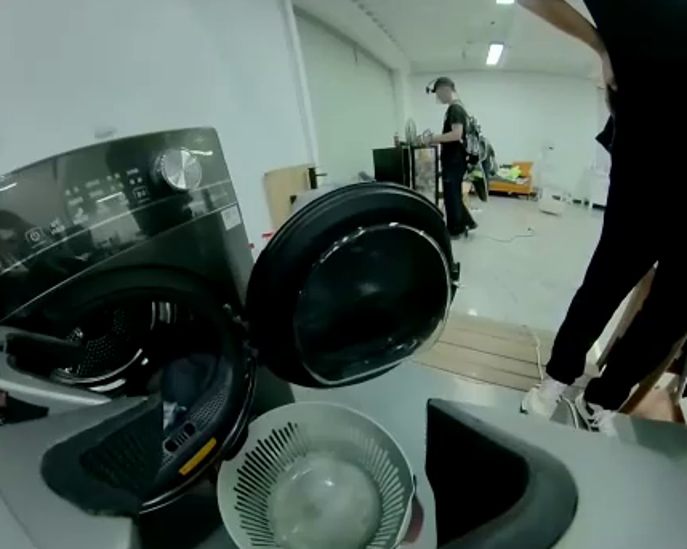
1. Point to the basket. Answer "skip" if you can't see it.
(317, 490)
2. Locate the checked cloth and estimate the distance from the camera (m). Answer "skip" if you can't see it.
skip
